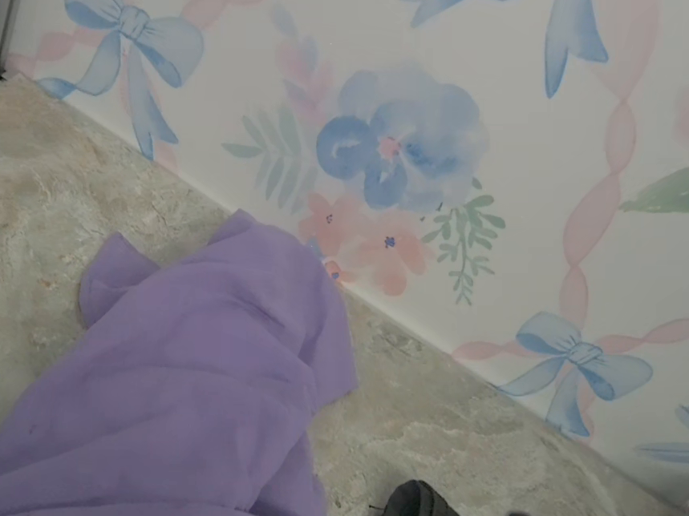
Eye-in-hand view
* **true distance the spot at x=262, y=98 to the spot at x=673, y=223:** 39.3 cm
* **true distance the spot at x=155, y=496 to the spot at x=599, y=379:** 54.1 cm
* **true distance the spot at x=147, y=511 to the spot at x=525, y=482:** 41.0 cm
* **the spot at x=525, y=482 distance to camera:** 56.4 cm
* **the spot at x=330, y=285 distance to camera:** 52.0 cm
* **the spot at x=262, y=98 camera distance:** 51.3 cm
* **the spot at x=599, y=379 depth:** 66.7 cm
